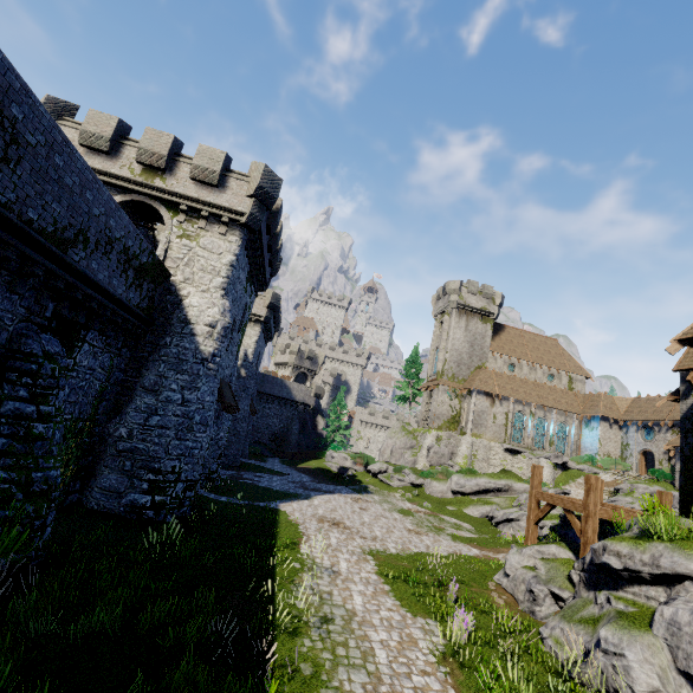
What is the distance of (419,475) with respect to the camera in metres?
37.7

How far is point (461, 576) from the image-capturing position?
15.7m

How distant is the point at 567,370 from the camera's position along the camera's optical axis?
168 ft

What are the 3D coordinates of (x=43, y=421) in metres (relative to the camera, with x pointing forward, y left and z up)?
(10.25, 7.91, -1.95)

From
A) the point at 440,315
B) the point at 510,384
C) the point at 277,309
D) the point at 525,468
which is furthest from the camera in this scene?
the point at 440,315

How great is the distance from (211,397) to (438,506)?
23285 mm

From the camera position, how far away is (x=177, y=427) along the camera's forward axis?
53.7 feet

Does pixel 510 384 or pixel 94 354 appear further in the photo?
pixel 510 384

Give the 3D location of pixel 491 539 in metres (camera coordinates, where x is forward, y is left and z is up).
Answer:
(23.38, -9.00, -11.92)

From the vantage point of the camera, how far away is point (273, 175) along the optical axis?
63.7ft

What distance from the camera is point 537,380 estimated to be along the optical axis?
165 ft

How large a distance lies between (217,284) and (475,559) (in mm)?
17706

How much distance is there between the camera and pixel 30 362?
1019 centimetres

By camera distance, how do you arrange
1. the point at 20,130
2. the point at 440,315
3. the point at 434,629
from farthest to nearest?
the point at 440,315, the point at 434,629, the point at 20,130

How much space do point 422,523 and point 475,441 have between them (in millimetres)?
21378

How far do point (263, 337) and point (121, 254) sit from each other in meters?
28.6

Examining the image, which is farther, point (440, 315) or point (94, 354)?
point (440, 315)

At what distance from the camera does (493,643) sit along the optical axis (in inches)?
410

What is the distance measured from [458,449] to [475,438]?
266 cm

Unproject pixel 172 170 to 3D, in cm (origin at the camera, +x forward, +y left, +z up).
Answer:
(1864, 850, 862)

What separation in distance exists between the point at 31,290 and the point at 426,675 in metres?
13.5

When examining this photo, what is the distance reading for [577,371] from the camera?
51595 mm

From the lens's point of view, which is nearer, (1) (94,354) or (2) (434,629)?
(2) (434,629)
